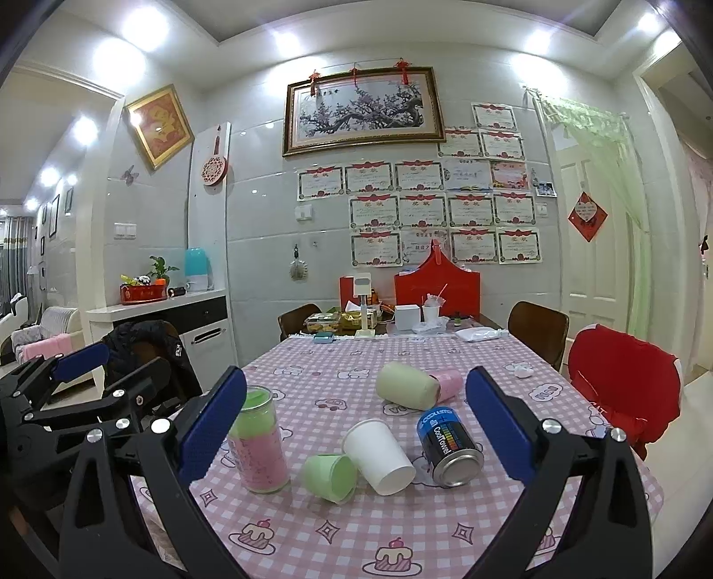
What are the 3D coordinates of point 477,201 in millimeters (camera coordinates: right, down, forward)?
(680, -497, 1369)

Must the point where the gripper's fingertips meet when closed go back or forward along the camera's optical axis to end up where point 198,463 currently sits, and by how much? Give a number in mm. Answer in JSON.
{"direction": "back", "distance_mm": 64}

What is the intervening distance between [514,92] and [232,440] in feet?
6.928

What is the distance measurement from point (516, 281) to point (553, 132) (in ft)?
3.491

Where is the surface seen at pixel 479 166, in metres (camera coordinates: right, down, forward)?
(0.709, -0.707, 1.341)

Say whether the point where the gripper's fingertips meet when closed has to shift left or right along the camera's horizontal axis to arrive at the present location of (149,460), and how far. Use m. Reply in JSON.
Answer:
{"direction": "left", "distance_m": 0.058}

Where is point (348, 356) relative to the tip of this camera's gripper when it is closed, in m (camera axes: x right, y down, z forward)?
(-0.020, 0.161, 0.686)

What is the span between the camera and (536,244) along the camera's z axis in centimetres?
132.5

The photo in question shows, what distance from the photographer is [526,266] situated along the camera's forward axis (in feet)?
4.433

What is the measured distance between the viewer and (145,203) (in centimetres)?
126.9

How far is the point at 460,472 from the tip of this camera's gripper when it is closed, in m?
0.250

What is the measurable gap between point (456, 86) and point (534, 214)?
0.940 metres

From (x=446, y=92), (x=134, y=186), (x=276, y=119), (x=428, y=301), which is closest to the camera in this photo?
(x=428, y=301)

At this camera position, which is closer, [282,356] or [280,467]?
[280,467]

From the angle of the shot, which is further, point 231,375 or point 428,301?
point 428,301

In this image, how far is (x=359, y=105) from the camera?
4.615 feet

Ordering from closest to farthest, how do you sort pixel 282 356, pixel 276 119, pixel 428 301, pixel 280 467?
pixel 280 467, pixel 282 356, pixel 428 301, pixel 276 119

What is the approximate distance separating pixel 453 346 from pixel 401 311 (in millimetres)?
308

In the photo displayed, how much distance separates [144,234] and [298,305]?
1.080m

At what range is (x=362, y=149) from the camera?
1.453 metres

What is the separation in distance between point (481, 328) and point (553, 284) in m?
0.860

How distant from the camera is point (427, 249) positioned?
145.0 centimetres

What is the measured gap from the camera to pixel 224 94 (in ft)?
5.172

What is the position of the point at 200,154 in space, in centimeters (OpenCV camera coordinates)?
(-112.9, -100.3, 161.1)

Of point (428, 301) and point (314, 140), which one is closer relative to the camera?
point (428, 301)

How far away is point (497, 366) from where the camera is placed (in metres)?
0.625

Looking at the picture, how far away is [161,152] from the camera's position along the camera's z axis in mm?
1330
